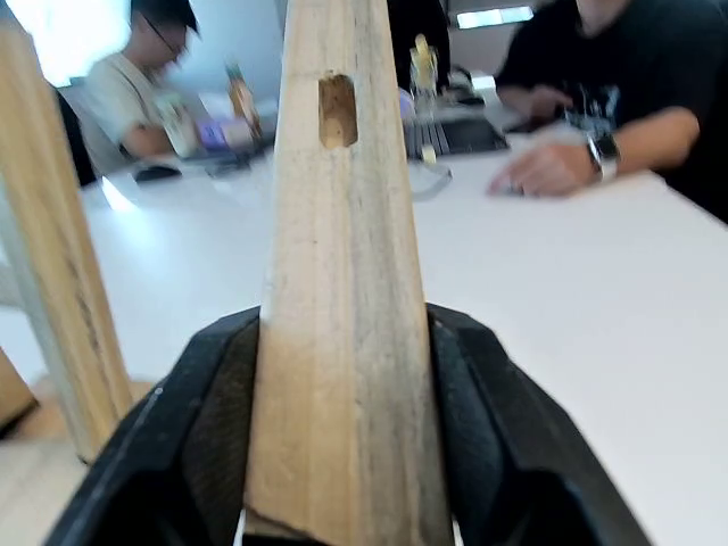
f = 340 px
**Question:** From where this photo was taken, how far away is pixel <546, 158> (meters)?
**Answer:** Around 0.433 meters.

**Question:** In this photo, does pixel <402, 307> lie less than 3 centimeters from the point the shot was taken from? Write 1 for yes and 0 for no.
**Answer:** 0

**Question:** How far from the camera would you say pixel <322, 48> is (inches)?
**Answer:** I'd say 4.5 inches.

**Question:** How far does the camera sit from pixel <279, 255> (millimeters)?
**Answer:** 91 millimeters or so.

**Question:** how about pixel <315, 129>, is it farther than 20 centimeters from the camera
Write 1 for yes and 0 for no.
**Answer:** 0

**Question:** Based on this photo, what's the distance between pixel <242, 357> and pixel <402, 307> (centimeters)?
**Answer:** About 3.7 centimeters.

